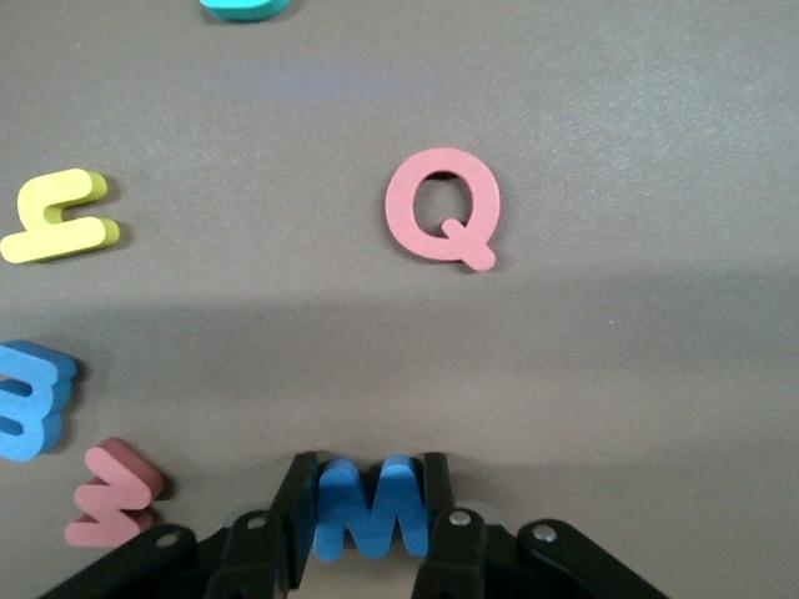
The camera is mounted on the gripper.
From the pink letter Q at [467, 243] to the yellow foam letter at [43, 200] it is 12.5 centimeters.
